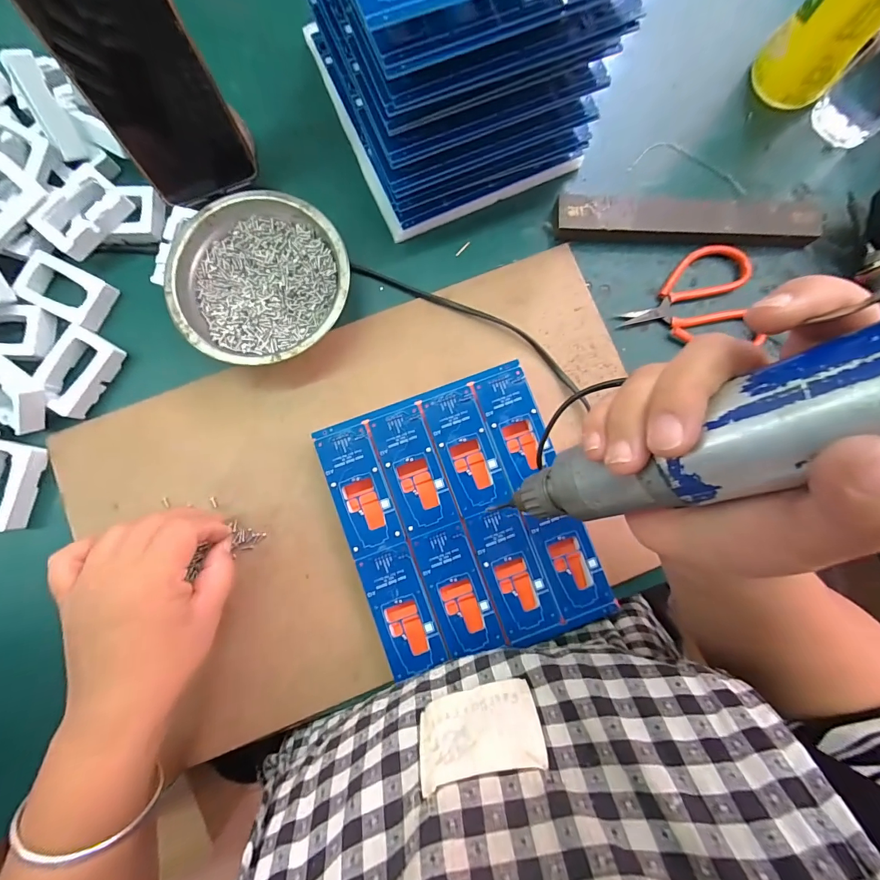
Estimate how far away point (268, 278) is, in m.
0.28
